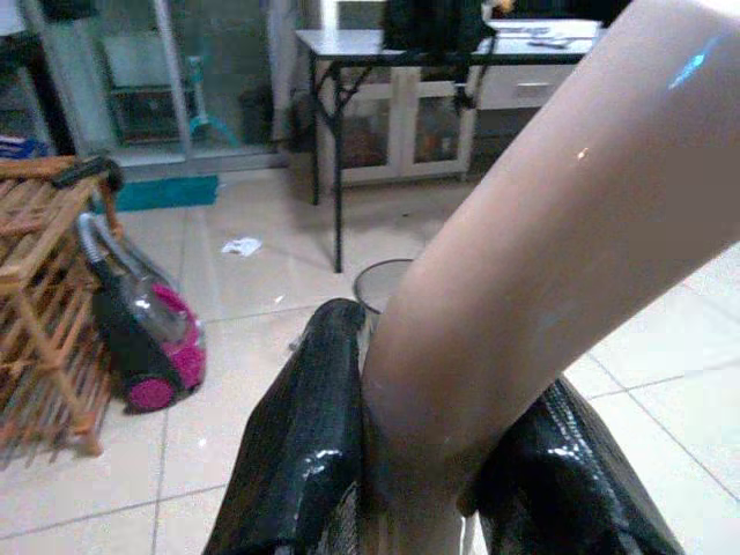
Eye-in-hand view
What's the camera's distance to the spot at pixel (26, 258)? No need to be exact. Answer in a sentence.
In this image, the depth of the spot at pixel (26, 258) is roughly 31 inches.
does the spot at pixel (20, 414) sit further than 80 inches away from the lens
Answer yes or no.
No.
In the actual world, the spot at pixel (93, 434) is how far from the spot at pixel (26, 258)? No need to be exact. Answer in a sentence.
The Euclidean distance from the spot at pixel (93, 434) to the spot at pixel (26, 258) measures 15 inches.
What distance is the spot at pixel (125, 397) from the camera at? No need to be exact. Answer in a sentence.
From the viewpoint of this photo, the spot at pixel (125, 397) is 43 inches away.
